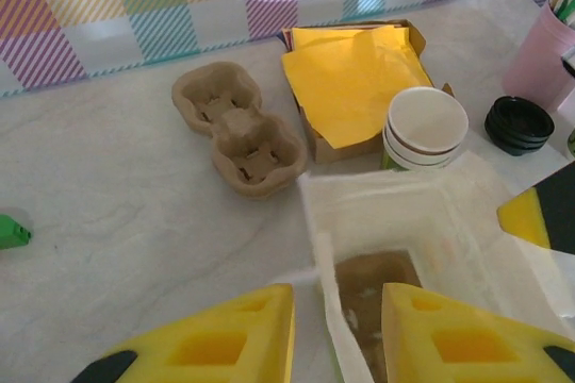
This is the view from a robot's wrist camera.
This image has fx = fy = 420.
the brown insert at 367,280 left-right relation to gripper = Right
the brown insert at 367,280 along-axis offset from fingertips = 285 millimetres
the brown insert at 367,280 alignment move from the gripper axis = Right by 37 millimetres, down by 263 millimetres
